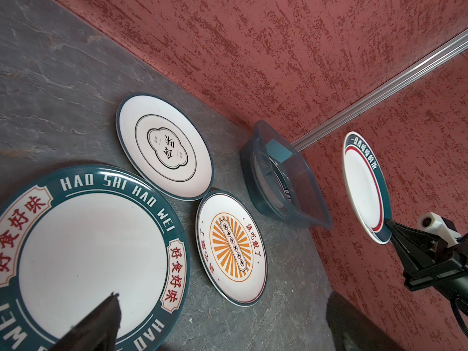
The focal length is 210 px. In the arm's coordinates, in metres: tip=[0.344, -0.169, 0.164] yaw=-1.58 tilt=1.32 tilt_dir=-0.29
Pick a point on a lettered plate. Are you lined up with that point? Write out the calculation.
Lettered plate: at (229, 238)
Where the gripper would land, going straight down: (86, 345)
Gap right in the picture ≈ 0.174 m
Gap up in the picture ≈ 0.157 m
Picture right, in the arm's axes = (cos(yaw), sin(yaw)) = (cos(-1.58), sin(-1.58)) = (-0.009, -1.000)
Picture up, in the arm's axes = (-sin(yaw), cos(yaw)) = (1.000, -0.009)
Move = gap right × picture right + gap up × picture up = 0.174 × (-0.009, -1.000) + 0.157 × (1.000, -0.009) = (0.155, -0.175) m
Target = tip + move = (0.344, -0.169) + (0.155, -0.175) = (0.499, -0.344) m
Length of the move = √(0.155² + (-0.175)²) = 0.234 m
Lined up (within 0.02 m)? 0.234 ≥ 0.02, so no
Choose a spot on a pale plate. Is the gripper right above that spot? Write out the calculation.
Pale plate: at (164, 147)
Where the gripper would land, going straight down: (86, 345)
Gap right in the picture ≈ 0.019 m
Gap up in the picture ≈ 0.248 m
Picture right, in the arm's axes = (cos(yaw), sin(yaw)) = (cos(-1.58), sin(-1.58)) = (-0.009, -1.000)
Picture up, in the arm's axes = (-sin(yaw), cos(yaw)) = (1.000, -0.009)
Move = gap right × picture right + gap up × picture up = 0.019 × (-0.009, -1.000) + 0.248 × (1.000, -0.009) = (0.248, -0.021) m
Target = tip + move = (0.344, -0.169) + (0.248, -0.021) = (0.592, -0.190) m
Length of the move = √(0.248² + (-0.021)²) = 0.249 m
Lined up (within 0.02 m)? 0.249 ≥ 0.02, so no
